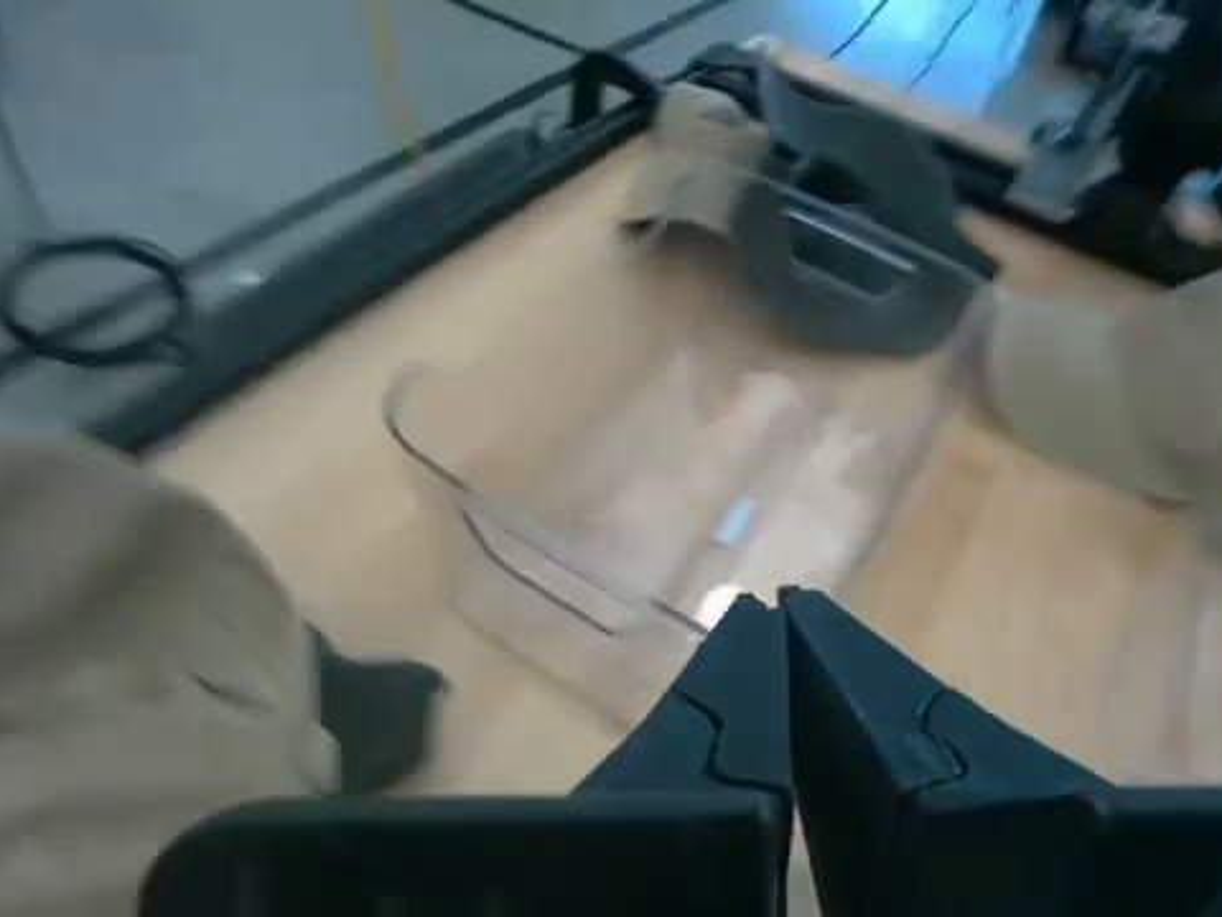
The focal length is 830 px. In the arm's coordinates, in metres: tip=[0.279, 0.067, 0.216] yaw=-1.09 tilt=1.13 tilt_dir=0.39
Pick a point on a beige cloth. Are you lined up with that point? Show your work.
Beige cloth: at (95, 658)
Spot straight below the gripper: below the image
Offset right in the image ≈ -0.152 m
Offset up in the image ≈ 0.057 m
Image right, in the arm's axes = (cos(yaw), sin(yaw)) = (cos(-1.09), sin(-1.09)) = (0.462, -0.887)
Image up, in the arm's axes = (-sin(yaw), cos(yaw)) = (0.887, 0.462)
Move = offset right × image right + offset up × image up = -0.152 × (0.462, -0.887) + 0.057 × (0.887, 0.462) = (-0.020, 0.161) m
New position = tip + move = (0.279, 0.067) + (-0.020, 0.161) = (0.259, 0.228) m
Length of the move = √((-0.020)² + 0.161²) = 0.162 m
Lined up (within 0.02 m)? 0.162 ≥ 0.02, so no
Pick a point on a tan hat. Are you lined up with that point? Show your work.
Tan hat: at (1187, 396)
Spot straight below the gripper: below the image
Offset right in the image ≈ 0.296 m
Offset up in the image ≈ 0.283 m
Image right, in the arm's axes = (cos(yaw), sin(yaw)) = (cos(-1.09), sin(-1.09)) = (0.462, -0.887)
Image up, in the arm's axes = (-sin(yaw), cos(yaw)) = (0.887, 0.462)
Move = offset right × image right + offset up × image up = 0.296 × (0.462, -0.887) + 0.283 × (0.887, 0.462) = (0.388, -0.132) m
New position = tip + move = (0.279, 0.067) + (0.388, -0.132) = (0.667, -0.065) m
Length of the move = √(0.388² + (-0.132)²) = 0.410 m
Lined up (within 0.02 m)? 0.410 ≥ 0.02, so no
